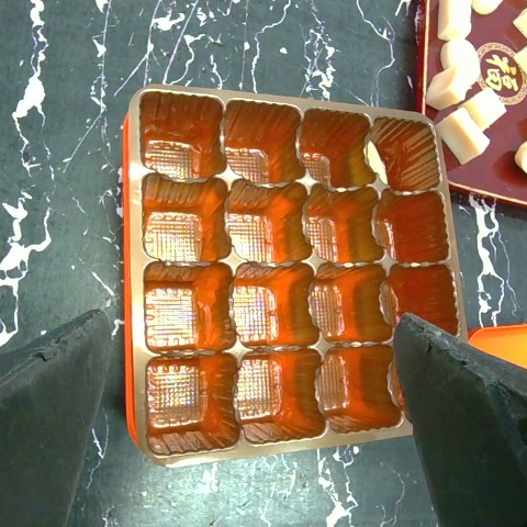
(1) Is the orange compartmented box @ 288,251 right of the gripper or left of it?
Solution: right
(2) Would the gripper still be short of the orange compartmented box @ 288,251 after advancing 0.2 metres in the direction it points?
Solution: no
